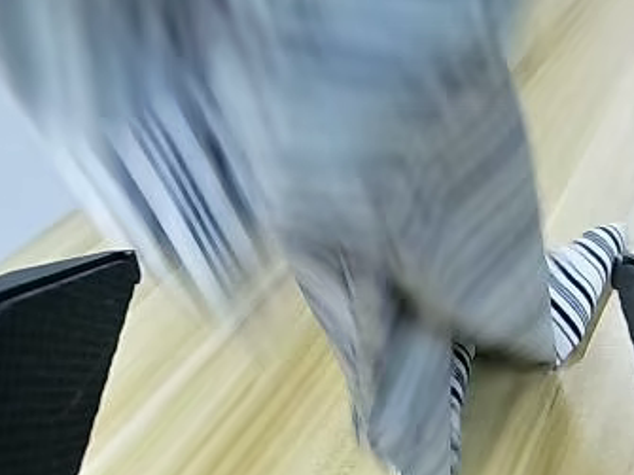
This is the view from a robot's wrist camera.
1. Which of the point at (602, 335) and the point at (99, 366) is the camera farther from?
The point at (602, 335).
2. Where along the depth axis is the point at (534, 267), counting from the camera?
202mm.
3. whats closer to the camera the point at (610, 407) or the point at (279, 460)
The point at (610, 407).
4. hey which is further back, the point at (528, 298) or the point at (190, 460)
The point at (190, 460).
